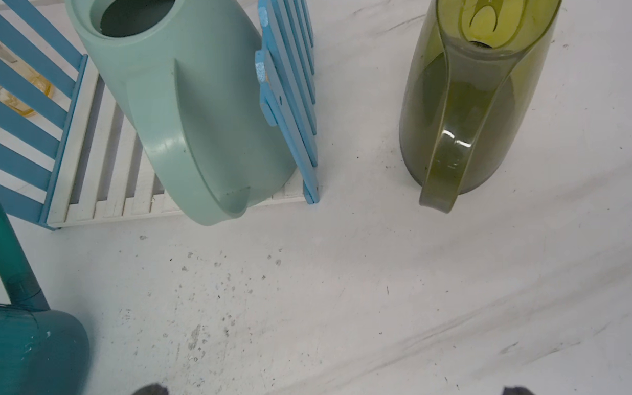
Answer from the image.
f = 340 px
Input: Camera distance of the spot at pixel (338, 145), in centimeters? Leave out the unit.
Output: 36.2
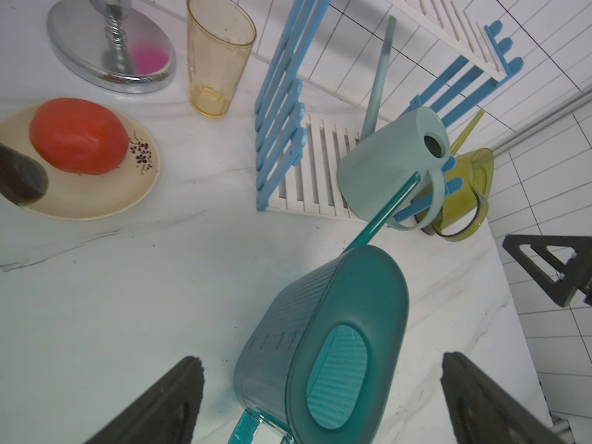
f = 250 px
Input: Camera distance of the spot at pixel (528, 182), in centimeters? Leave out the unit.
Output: 67.4
